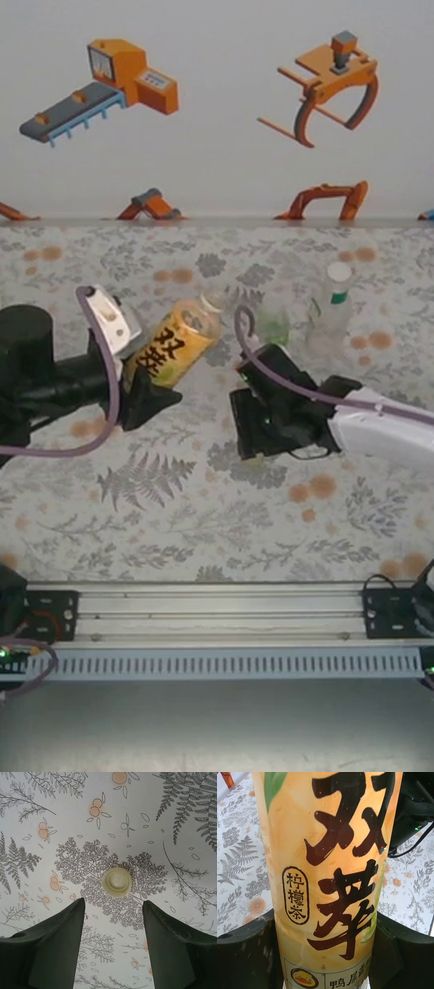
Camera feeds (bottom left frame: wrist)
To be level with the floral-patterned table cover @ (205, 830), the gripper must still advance 5.3 centimetres.
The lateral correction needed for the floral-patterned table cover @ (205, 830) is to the right.
